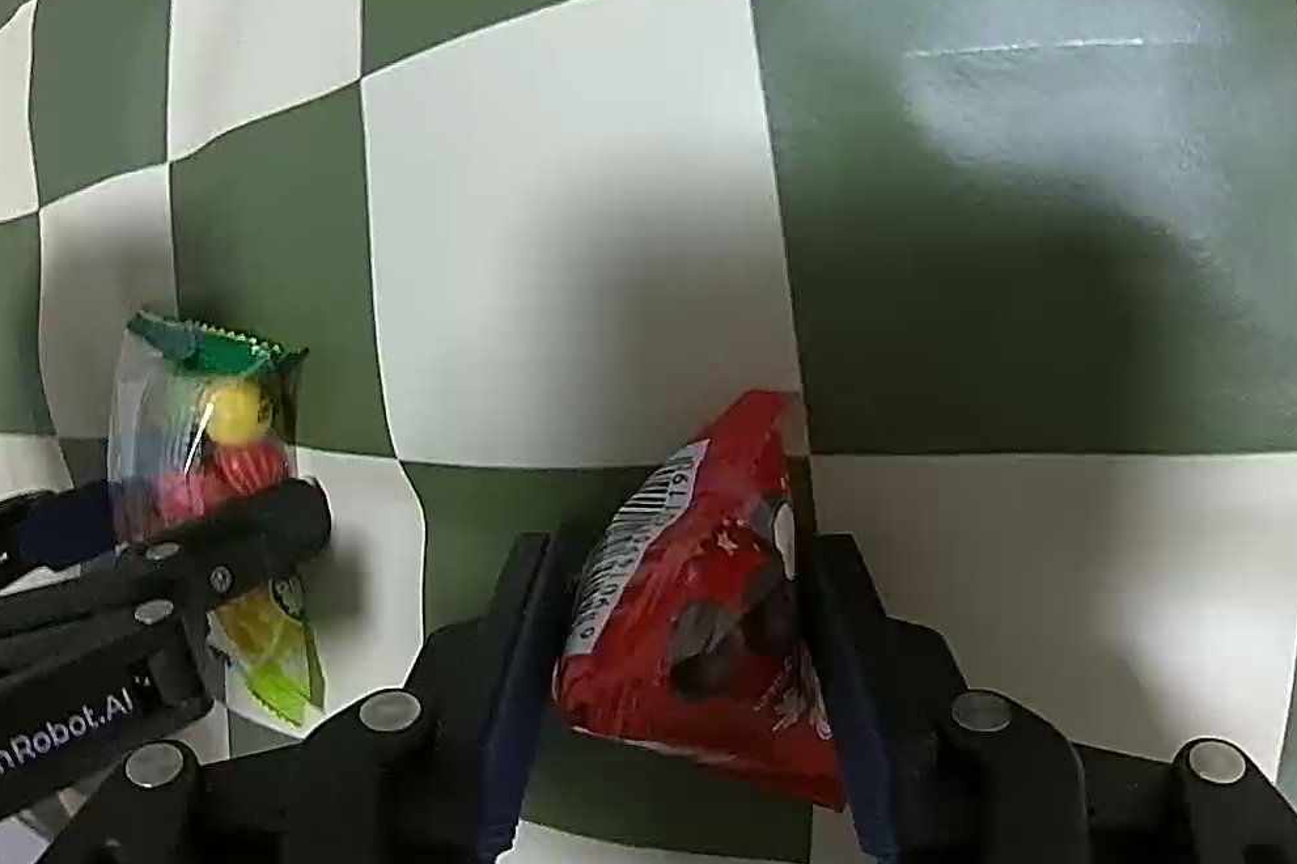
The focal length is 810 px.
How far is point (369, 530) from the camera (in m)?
0.146
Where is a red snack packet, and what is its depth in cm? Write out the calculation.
Location: (702, 615)
Opposite edges: (570, 630), (798, 599)
Size in the image = sqrt((798 - 570)^2 + (630 - 599)^2) = 230 px
Actual size ≈ 2.8 cm
Distance from the camera = focal length * actual size / size in the image = 810 * 2.8 / 230 = 9.9 cm
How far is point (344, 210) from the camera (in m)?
0.143
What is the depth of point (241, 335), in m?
0.157
